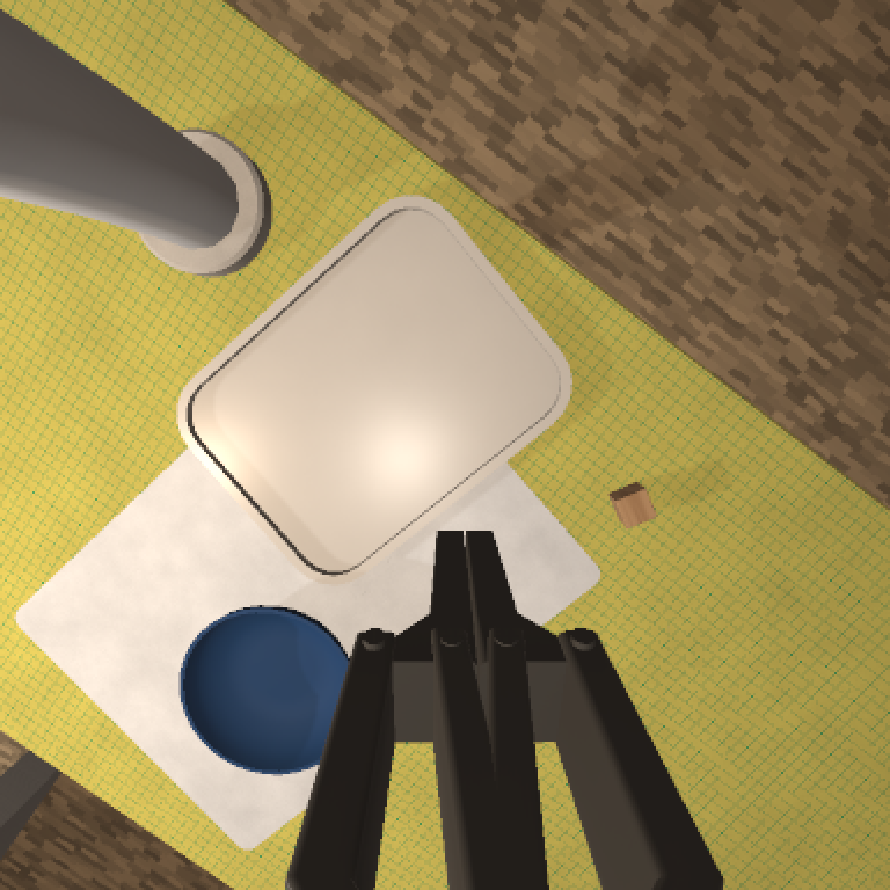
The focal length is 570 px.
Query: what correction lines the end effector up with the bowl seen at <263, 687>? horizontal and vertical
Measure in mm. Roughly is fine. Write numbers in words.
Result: Left: one hundred thirty-seven millimetres, then down: two hundred fifty-seven millimetres.
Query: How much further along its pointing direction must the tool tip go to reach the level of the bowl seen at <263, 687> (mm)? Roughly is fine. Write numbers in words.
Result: One hundred ninety-five millimetres.
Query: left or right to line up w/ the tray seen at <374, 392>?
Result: Left.
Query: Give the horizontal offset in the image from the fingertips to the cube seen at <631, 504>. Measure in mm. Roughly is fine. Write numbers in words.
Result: Right: one hundred twenty-seven millimetres.
